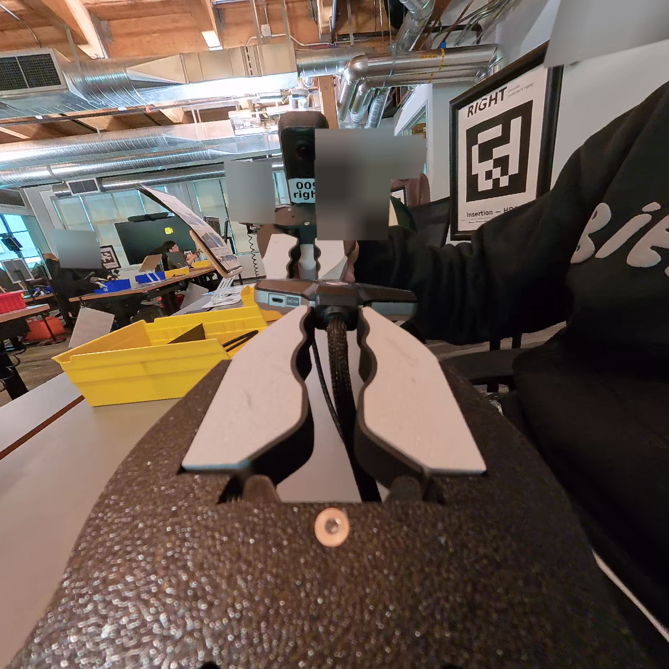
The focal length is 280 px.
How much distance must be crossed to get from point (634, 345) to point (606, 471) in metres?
0.11

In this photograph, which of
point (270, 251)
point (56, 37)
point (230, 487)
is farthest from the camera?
point (56, 37)

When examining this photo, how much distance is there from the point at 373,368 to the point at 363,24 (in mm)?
4683

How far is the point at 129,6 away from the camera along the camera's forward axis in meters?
2.93

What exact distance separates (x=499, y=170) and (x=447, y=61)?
11.523 ft

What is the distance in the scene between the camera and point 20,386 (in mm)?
1857

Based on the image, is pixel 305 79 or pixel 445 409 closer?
pixel 445 409

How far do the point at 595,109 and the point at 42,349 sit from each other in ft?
21.50

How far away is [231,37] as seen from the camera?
319.1 centimetres

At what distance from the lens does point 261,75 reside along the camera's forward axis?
290.1 centimetres

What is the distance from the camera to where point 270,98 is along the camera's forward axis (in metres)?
3.50

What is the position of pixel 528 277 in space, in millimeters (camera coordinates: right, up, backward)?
(243, 71, -350)

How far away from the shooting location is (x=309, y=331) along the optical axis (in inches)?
4.88

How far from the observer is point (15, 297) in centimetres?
171.1

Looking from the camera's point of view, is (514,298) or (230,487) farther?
(514,298)

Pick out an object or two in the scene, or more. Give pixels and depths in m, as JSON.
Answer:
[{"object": "switch", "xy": [337, 295], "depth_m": 0.140}, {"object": "grey table", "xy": [54, 470], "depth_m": 0.349}, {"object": "yellow bin", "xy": [145, 362], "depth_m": 0.447}, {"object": "framed marker board", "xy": [499, 152], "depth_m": 0.578}]

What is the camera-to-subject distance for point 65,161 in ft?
16.01

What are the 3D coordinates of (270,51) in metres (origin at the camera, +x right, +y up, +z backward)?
(-0.651, 2.870, -2.842)
